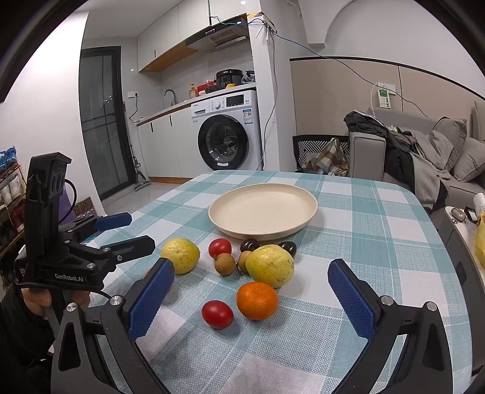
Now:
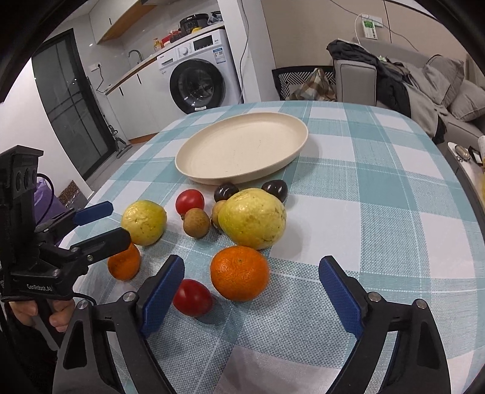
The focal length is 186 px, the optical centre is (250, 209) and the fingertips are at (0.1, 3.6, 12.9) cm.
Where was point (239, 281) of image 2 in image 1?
[258, 303]
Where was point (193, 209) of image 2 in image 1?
[224, 253]
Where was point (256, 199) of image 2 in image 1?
[276, 252]
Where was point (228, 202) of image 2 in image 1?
[255, 251]
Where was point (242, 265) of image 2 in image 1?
[262, 293]
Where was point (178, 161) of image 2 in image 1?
[211, 213]
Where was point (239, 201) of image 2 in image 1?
[264, 252]
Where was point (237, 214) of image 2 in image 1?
[262, 260]
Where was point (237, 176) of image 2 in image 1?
[259, 235]
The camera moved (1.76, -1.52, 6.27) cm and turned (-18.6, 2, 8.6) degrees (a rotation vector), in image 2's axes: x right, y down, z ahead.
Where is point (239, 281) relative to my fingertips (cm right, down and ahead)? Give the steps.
Same point in image 1: (258, 303)
Lens distortion: too large to triangulate
Depth by eye ≈ 11.1 cm
Right of the camera ≈ -0.7 cm
Down from the camera ≈ 4.5 cm
Offset = (right, down, depth) - fingertips = (-0.7, 4.5, 11.1) - (0.1, 3.6, 12.9) = (-0.8, 0.9, -1.8) cm
Would the fingertips close on that exact spot? yes
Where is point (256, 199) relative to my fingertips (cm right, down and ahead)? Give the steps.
Same point in image 1: (276, 252)
Lens distortion: small
With the camera's turn undone = (276, 252) rotated by (18.6, -2, -8.6) degrees = (270, 187)
Shift in x = 270 - 256 = 14 px
Pixels from centre = 270 - 250 = 20 px
Depth = (focal length × move right - pixels from centre × move ahead) / shift = (186 × 1.76 - 20 × 6.27) / 14 = (327.36 - 125.4) / 14 = 201.96 / 14 = 14.4 cm
Right of the camera = (x - centre x) × depth / focal length = (256 - 250) × 14.4 / 186 = 0.5 cm
Down from the camera = (y - centre y) × depth / focal length = (199 - 209) × 14.4 / 186 = -0.8 cm
Offset = (right, down, depth) - fingertips = (0.5, -0.8, 14.4) - (0.1, 3.6, 12.9) = (0.4, -4.4, 1.5) cm
Would the fingertips close on that exact spot? no
